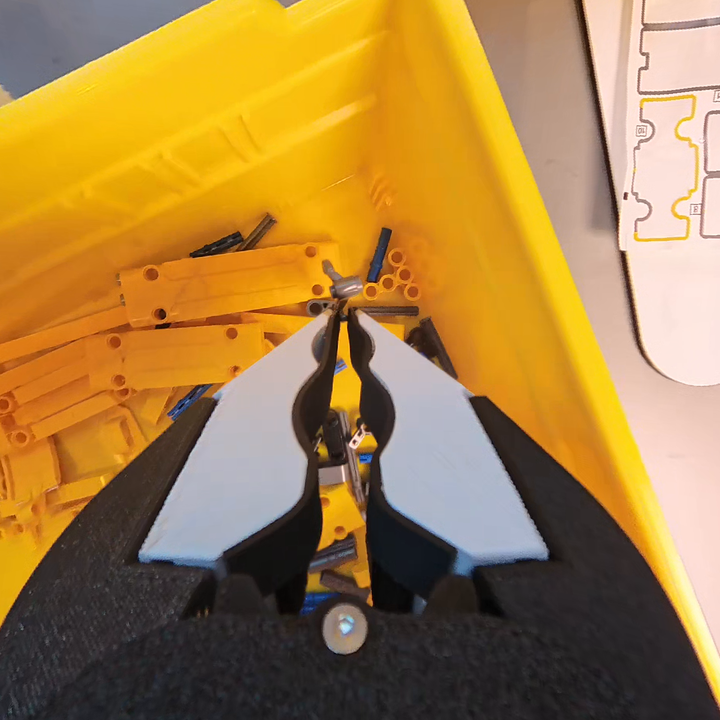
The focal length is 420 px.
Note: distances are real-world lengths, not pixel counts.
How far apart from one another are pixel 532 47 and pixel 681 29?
0.06 m

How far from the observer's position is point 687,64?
0.17 metres

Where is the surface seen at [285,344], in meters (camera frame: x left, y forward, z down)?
(0.021, 0.114, -0.004)

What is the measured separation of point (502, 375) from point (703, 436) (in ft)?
0.44

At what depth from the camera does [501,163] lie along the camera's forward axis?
87mm

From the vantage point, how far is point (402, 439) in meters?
0.09

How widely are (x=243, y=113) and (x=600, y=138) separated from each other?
15.7 cm

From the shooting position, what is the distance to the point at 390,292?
18.1 cm

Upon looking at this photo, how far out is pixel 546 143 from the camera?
0.18 metres

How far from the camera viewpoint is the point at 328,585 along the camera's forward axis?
200 millimetres

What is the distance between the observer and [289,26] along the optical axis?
3.48 inches

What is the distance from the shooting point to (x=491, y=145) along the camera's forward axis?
0.09 metres

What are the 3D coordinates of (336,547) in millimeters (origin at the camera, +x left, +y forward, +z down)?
(12, 197, 88)

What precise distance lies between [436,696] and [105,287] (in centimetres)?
18.7

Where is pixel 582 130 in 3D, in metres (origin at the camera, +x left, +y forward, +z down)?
(-0.095, 0.183, -0.099)

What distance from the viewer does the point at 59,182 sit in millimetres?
101

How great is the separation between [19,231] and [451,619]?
139 millimetres
